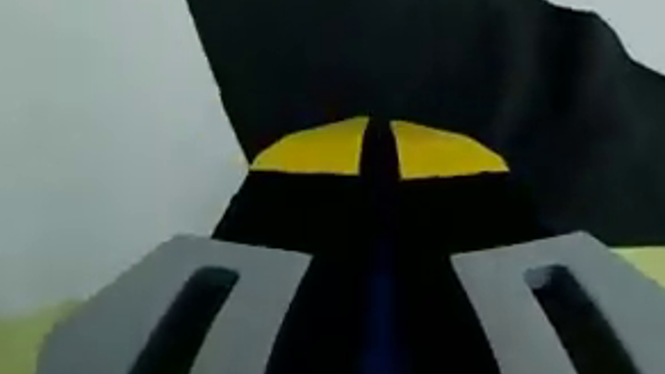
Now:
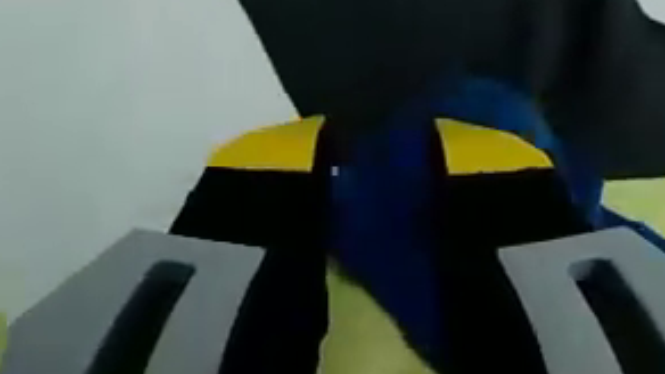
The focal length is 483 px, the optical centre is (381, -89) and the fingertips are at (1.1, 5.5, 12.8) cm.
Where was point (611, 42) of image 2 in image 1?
[589, 90]
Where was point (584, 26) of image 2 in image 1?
[560, 69]
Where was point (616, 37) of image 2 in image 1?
[594, 85]
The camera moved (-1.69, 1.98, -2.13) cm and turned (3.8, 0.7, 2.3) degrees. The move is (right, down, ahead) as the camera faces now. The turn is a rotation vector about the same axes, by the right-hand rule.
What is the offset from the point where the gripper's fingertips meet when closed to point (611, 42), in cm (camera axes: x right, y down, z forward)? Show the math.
Match in image 1: (589, 90)
Lens distortion: noticeable, but triangulation still works here
Without the rotation = (589, 90) rotated by (-3.8, -0.7, -2.3) degrees = (595, 118)
Shift in y = 118 - 42 = 76 px
Pixels from centre = 118 - (-89) = 207 px
Depth = (focal length · move down - pixels from centre · move ahead) / shift = (483 · 1.98 - 207 · (-2.13)) / 76 = (956.34 - (-440.91)) / 76 = 1397.25 / 76 = 18.4 cm
Right of the camera ≈ 9.8 cm
Down from the camera ≈ 5.6 cm
Offset = (right, down, depth) - fingertips = (9.8, 5.6, 18.4) - (1.1, 5.5, 12.8) = (8.7, 0.1, 5.6) cm
Is that point where the fingertips would close? no
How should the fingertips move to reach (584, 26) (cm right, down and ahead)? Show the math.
Match in image 1: (560, 69)
Lens distortion: noticeable, but triangulation still works here
Without the rotation = (560, 69) rotated by (-3.8, -0.7, -2.3) degrees = (564, 97)
Shift in y = 97 - 26 = 71 px
Pixels from centre = 97 - (-89) = 186 px
Depth = (focal length · move down - pixels from centre · move ahead) / shift = (483 · 1.98 - 186 · (-2.13)) / 71 = (956.34 - (-396.18)) / 71 = 1352.52 / 71 = 19.0 cm
Right of the camera ≈ 8.7 cm
Down from the camera ≈ 4.9 cm
Offset = (right, down, depth) - fingertips = (8.7, 4.9, 19.0) - (1.1, 5.5, 12.8) = (7.6, -0.6, 6.2) cm
Is that point where the fingertips would close? no
